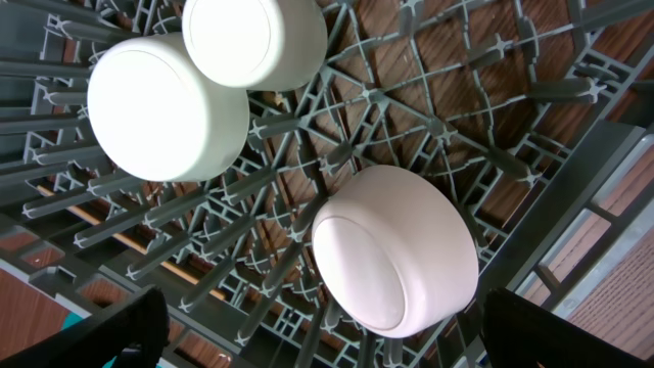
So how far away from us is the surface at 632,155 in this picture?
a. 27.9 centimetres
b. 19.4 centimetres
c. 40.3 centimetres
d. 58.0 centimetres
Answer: b
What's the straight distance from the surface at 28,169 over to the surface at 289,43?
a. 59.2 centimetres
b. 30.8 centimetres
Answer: b
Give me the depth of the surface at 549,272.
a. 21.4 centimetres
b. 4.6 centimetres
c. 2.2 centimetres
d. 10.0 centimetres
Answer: a
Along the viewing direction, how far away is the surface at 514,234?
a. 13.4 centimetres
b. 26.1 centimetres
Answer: b
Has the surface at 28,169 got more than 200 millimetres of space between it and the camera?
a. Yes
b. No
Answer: a
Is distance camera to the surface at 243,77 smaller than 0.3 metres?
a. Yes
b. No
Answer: a
